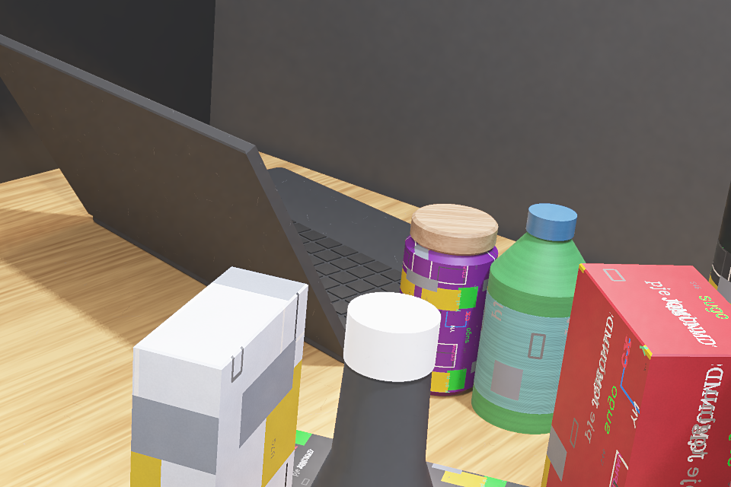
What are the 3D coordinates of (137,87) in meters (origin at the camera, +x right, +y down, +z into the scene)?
(-0.222, -0.152, 1.205)

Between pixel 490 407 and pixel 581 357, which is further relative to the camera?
pixel 490 407

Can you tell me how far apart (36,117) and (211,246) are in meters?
0.189

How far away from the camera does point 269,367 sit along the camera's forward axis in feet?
1.631

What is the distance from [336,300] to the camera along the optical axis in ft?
3.005

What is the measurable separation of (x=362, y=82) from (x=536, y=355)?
472 millimetres

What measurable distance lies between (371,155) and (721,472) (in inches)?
26.88

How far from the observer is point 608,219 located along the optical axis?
104.4 centimetres

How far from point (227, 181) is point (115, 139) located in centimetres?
13.2

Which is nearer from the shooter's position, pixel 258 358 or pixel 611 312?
pixel 258 358

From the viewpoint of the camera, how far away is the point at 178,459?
0.468 m

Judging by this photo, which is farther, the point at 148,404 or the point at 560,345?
the point at 560,345

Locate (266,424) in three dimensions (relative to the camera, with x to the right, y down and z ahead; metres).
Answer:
(-0.041, 0.075, 0.509)

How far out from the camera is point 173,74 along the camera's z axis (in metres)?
1.239

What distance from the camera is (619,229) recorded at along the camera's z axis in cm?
104.0

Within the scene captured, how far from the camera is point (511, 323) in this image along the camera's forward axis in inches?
30.08

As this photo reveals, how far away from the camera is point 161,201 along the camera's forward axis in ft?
2.894

